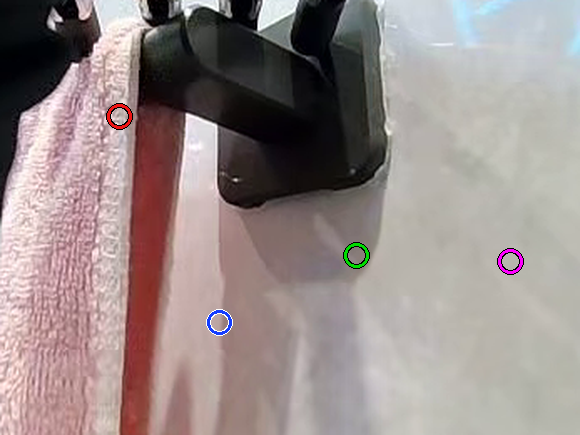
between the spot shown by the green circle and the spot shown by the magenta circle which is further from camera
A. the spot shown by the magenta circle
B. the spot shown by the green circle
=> B.
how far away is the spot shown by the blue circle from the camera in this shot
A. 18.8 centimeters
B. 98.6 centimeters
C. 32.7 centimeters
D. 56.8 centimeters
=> A.
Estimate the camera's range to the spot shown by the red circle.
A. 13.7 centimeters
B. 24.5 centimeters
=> A.
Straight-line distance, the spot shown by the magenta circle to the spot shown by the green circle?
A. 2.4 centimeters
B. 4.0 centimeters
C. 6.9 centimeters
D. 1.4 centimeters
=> B.
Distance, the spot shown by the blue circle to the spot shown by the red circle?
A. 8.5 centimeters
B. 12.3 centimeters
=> A.
